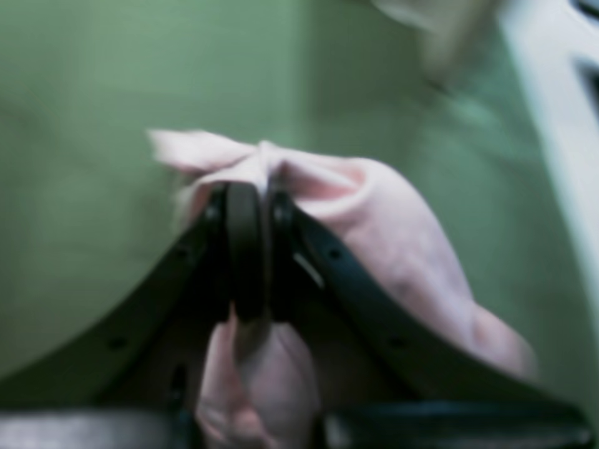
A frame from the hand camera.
### Between the spot at (51,150) and the spot at (276,37), how far is it?
(a) 126.1 cm (b) 26.9 cm (c) 12.4 cm (d) 58.3 cm
(b) 26.9 cm

### How far off is the spot at (412,153) from whoever took this picture?
(a) 21.2 cm (b) 68.4 cm (c) 38.0 cm (d) 122.9 cm
(c) 38.0 cm

### Camera distance of the spot at (453,94)?
(a) 79.9 cm (b) 42.0 cm (c) 22.1 cm (d) 11.6 cm
(b) 42.0 cm

### Please report the distance between the lens and the spot at (546,82).
(a) 18.0 cm (b) 74.7 cm (c) 46.5 cm (d) 28.9 cm
(c) 46.5 cm

### Is it the case that the spot at (37,241) lies farther from the camera than the spot at (276,37)?
(a) No (b) Yes
(a) No

### If I'm looking through this camera, how far away is the spot at (51,150)?
(a) 133.2 cm (b) 13.8 cm (c) 62.6 cm (d) 29.4 cm
(d) 29.4 cm

